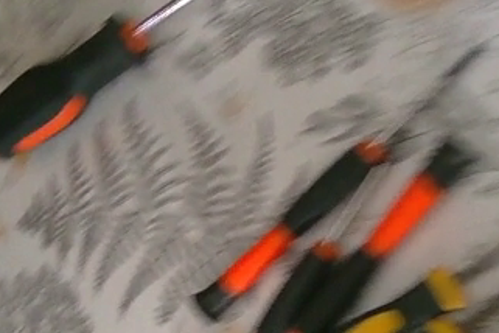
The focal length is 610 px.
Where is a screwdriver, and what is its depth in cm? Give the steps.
Location: (342, 178)
Endpoints: (202, 311), (481, 45)
Size in pixels = sqrt((481 - 202)**2 + (311 - 45)**2) = 385 px
Real size ~ 14.6 cm
Depth = focal length * real size / size in pixels = 610 * 14.6 / 385 = 23.1 cm
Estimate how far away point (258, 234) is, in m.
0.252
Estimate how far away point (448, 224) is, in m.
0.219
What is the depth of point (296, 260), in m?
0.242
